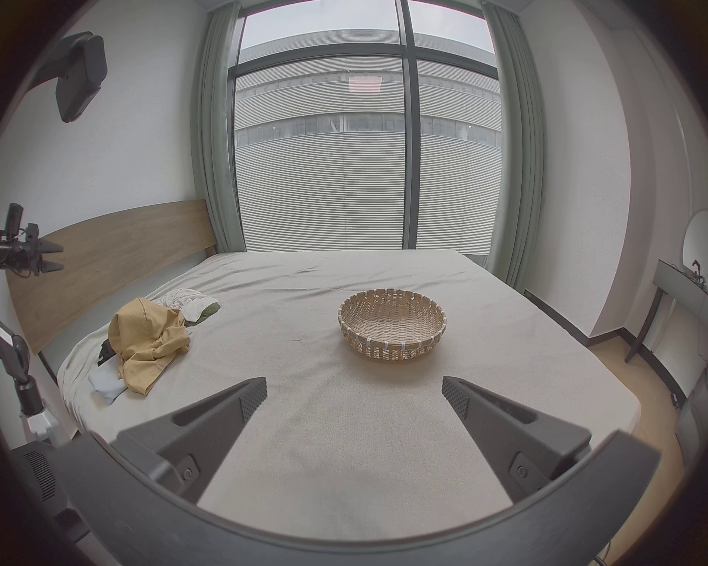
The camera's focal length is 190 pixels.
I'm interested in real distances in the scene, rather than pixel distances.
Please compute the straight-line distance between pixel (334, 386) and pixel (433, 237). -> 132.5 centimetres
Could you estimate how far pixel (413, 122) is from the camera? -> 103.6 centimetres
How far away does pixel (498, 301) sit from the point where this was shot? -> 63.0 centimetres
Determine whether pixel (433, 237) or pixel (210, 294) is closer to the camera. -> pixel (210, 294)
